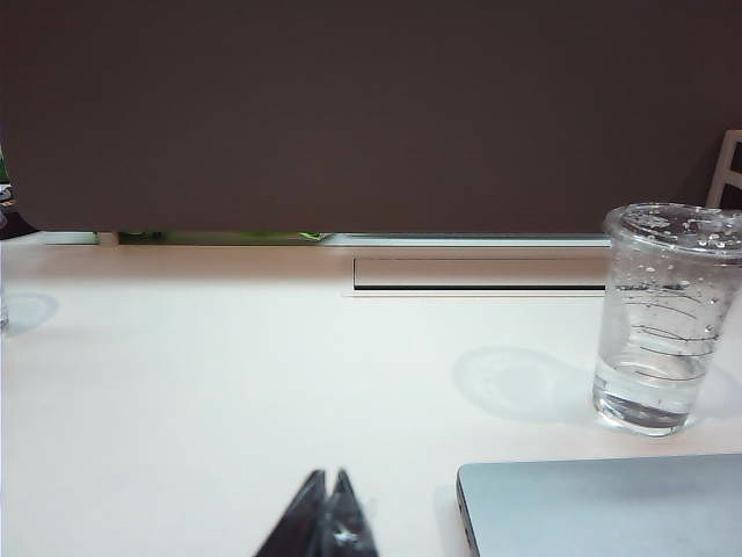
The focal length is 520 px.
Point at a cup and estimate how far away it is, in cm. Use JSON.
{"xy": [676, 254], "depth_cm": 30.9}
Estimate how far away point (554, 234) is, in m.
0.71
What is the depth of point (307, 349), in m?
0.47
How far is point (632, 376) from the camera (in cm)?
35.8
